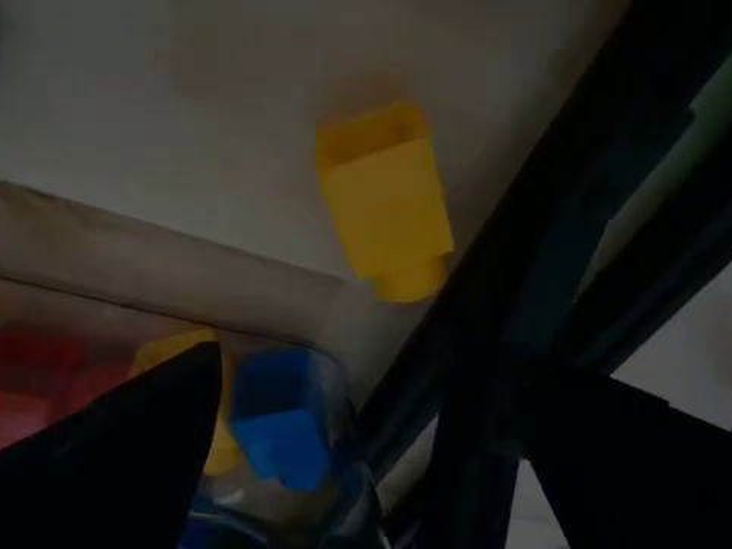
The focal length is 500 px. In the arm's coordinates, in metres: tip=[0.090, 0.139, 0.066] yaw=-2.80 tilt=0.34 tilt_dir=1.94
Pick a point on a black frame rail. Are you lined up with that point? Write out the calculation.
Black frame rail: at (560, 229)
Going straight down, the gripper lands at: (355, 243)
Error right in the picture ~ 0.060 m
Error up in the picture ~ 0.001 m
Picture right, in the arm's axes = (cos(yaw), sin(yaw)) = (cos(-2.80), sin(-2.80)) = (-0.942, -0.335)
Picture up, in the arm's axes = (-sin(yaw), cos(yaw)) = (0.335, -0.942)
Move = error right * picture right + error up * picture up = 0.060 * (-0.942, -0.335) + 0.001 * (0.335, -0.942) = (-0.056, -0.021) m
New position = tip + move = (0.090, 0.139) + (-0.056, -0.021) = (0.034, 0.118) m
Length of the move = sqrt((-0.056)**2 + (-0.021)**2) = 0.060 m
Lined up (within 0.02 m)? 0.060 >= 0.02, so no
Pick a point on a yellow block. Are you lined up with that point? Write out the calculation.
Yellow block: at (388, 199)
Going straight down, the gripper lands at: (355, 243)
Error right in the picture ~ 0.007 m
Error up in the picture ~ 0.014 m
Picture right, in the arm's axes = (cos(yaw), sin(yaw)) = (cos(-2.80), sin(-2.80)) = (-0.942, -0.335)
Picture up, in the arm's axes = (-sin(yaw), cos(yaw)) = (0.335, -0.942)
Move = error right * picture right + error up * picture up = 0.007 * (-0.942, -0.335) + 0.014 * (0.335, -0.942) = (-0.002, -0.016) m
New position = tip + move = (0.090, 0.139) + (-0.002, -0.016) = (0.088, 0.123) m
Length of the move = sqrt((-0.002)**2 + (-0.016)**2) = 0.016 m
Lined up (within 0.02 m)? 0.016 < 0.02, so yes
